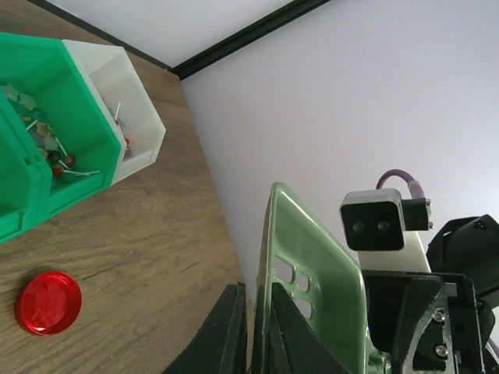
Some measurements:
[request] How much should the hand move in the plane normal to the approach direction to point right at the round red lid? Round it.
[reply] 22 cm to the left; 18 cm down
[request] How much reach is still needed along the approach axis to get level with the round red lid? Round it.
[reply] 17 cm
